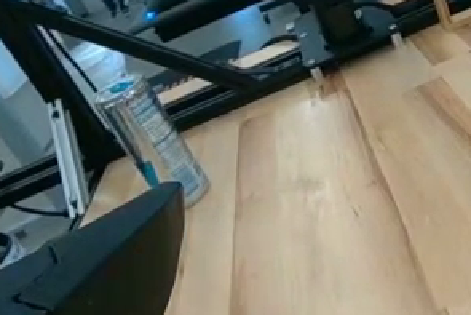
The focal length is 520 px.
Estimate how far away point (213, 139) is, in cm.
62.2
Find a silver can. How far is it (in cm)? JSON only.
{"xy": [126, 101], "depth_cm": 46.0}
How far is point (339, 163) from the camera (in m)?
0.469
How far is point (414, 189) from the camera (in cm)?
39.9
